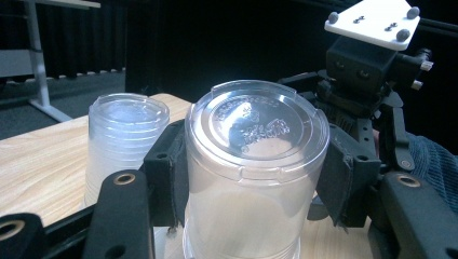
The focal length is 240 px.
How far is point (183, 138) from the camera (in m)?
0.091
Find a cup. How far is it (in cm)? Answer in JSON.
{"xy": [258, 130], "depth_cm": 8.5}
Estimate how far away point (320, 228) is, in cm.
35.0
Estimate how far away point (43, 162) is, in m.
0.344
